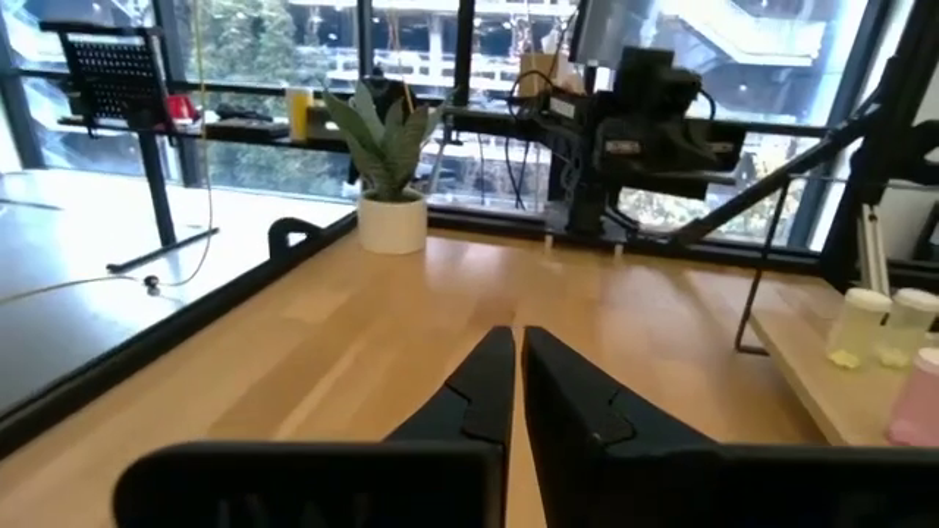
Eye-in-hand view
(1) If a tool sweeps the plant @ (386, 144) leftward in the camera image, does the plant get closer to the pink bottle @ (914, 423)?
Solution: no
(2) In standard pixel coordinates, does the plant have a smaller x-coordinate than the small bottle @ (866, 307)?
Solution: yes
(3) In a vertically flipped version of this photo, is the small bottle @ (866, 307) on the left or right?
Solution: right
(4) Which has less clearance from the photo's top edge, the plant or the pink bottle @ (914, 423)?
Solution: the plant
(5) If a fog effect that thickens with distance were added to this image, which of the small bottle @ (866, 307) or the plant would look more washed out?
Solution: the plant
(6) If the image were displayed upside down on a monitor, which of the plant or the small bottle @ (866, 307) would a viewer see further down the screen?
Solution: the plant
